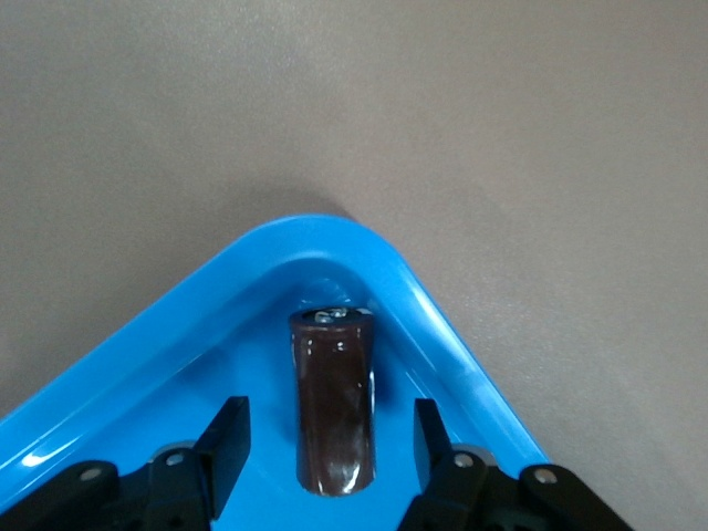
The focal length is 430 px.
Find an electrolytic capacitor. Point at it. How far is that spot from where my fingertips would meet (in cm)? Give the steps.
Where the fingertips would meet: at (330, 432), depth ≈ 16.4 cm
Electrolytic capacitor: at (333, 337), depth ≈ 13.2 cm
Ahead = object depth − fingertip depth = 13.2 − 16.4 = -3.2 cm
Right of the fingertips ≈ 0.3 cm
Down from the fingertips ≈ -4.1 cm
Total distance = √(ahead² + right² + down²) = √((-3.2)² + 0.3² + (-4.1)²) = 5.2 cm
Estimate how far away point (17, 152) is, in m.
0.152
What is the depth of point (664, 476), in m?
0.179
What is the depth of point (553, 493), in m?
0.098
